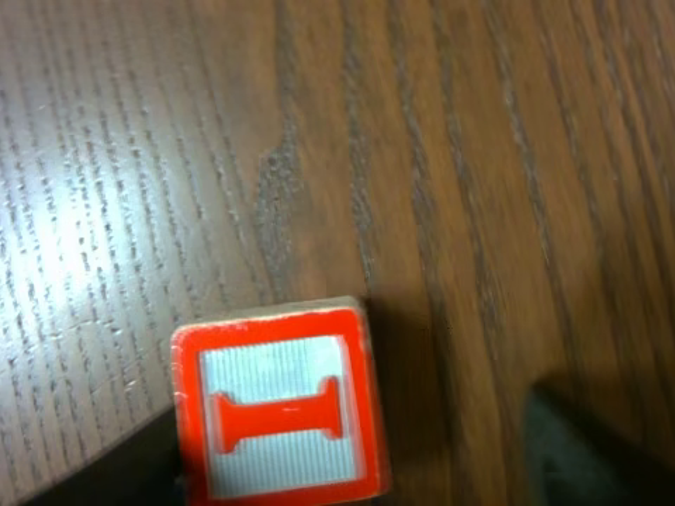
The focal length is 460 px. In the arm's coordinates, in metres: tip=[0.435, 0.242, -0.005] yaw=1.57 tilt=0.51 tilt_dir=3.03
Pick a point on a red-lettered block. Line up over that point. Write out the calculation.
Red-lettered block: pixel (276, 388)
Spot straight below the gripper: (366, 418)
Offset right in the image ≈ -0.015 m
Offset up in the image ≈ 0.012 m
Image right, in the arm's axes = (cos(yaw), sin(yaw)) = (cos(1.57), sin(1.57)) = (0.001, 1.000)
Image up, in the arm's axes = (-sin(yaw), cos(yaw)) = (-1.000, 0.001)
Move = offset right × image right + offset up × image up = -0.015 × (0.001, 1.000) + 0.012 × (-1.000, 0.001) = (-0.012, -0.015) m
Goal = tip + move = (0.435, 0.242) + (-0.012, -0.015) = (0.423, 0.227) m
Distance to move = √((-0.012)² + (-0.015)²) = 0.019 m
Lined up before moving (within 0.02 m)? 0.019 < 0.02, so yes
